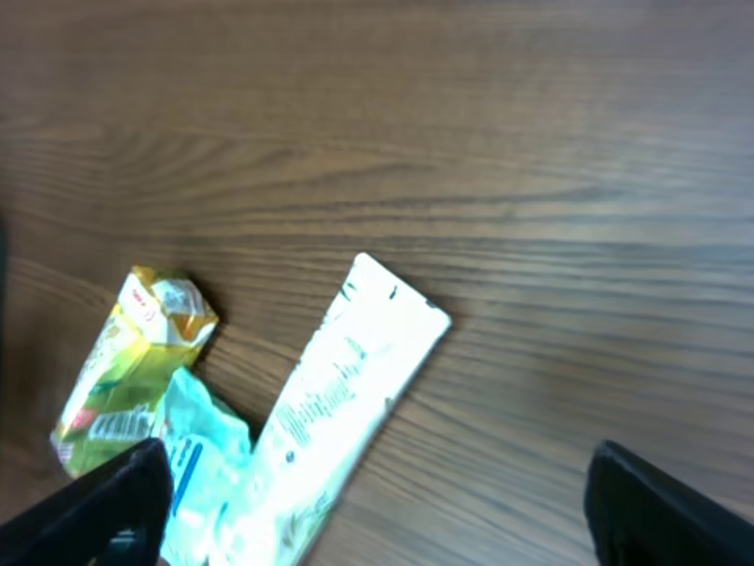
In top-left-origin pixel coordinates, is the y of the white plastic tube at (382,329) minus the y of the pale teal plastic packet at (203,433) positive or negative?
negative
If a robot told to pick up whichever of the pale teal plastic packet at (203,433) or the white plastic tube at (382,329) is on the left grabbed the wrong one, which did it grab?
the white plastic tube
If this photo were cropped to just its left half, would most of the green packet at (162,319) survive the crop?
yes
